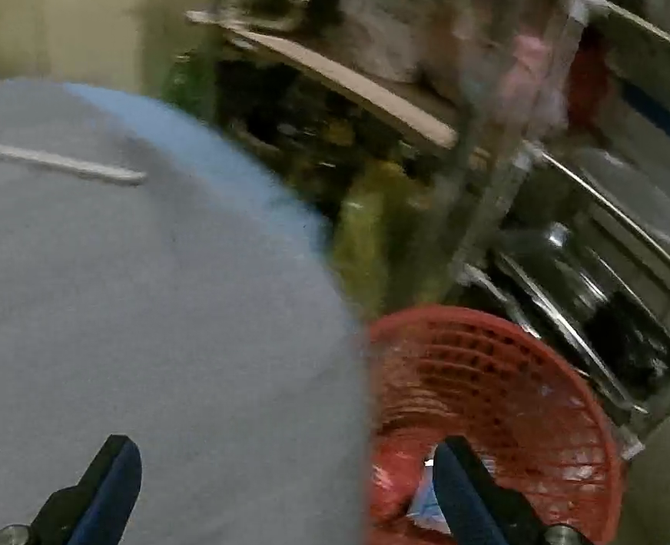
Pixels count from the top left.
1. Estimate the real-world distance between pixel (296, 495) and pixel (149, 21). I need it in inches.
60.0 inches.
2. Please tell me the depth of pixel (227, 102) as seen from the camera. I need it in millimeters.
1092 millimeters.
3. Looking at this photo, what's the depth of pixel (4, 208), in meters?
0.290 meters.
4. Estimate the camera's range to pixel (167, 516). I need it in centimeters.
16.9 centimeters.
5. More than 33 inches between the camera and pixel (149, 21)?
Yes.
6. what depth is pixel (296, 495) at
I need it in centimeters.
18.9 centimeters.
